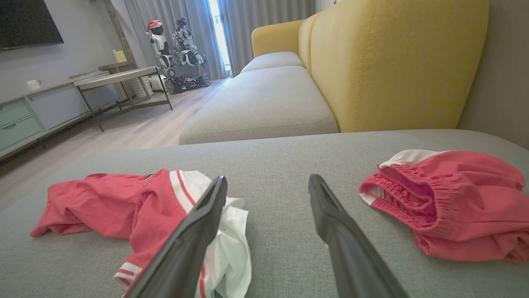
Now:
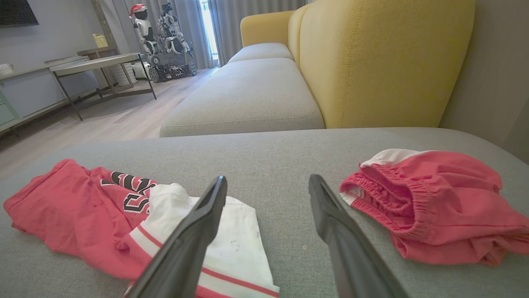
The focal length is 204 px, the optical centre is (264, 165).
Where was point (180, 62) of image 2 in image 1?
[194, 74]
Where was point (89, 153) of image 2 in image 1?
[115, 160]
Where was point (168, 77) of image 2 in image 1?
[183, 88]
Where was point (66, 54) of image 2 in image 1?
[88, 70]
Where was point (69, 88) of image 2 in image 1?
[91, 101]
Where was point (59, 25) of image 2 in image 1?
[81, 42]
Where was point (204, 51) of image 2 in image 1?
[217, 62]
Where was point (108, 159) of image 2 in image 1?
[133, 165]
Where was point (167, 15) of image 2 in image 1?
[182, 30]
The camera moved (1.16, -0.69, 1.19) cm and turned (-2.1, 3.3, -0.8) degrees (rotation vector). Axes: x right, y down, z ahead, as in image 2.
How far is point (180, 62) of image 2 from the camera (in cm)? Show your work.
Same point in image 1: (194, 74)
Lens distortion: small
Corrected for the turn = (194, 74) rotated by (2.1, -3.3, 0.8) degrees = (181, 62)
Shift in x = 181 - 180 = 1 px, too small to triangulate
Estimated depth ≈ 311.2 cm
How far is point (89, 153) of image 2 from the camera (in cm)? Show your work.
Same point in image 1: (115, 160)
Lens distortion: small
Corrected for the turn = (115, 160) rotated by (2.1, -3.3, 0.8) degrees = (96, 150)
Shift in x = 96 - 89 = 7 px, too small to triangulate
Estimated depth ≈ 47.5 cm
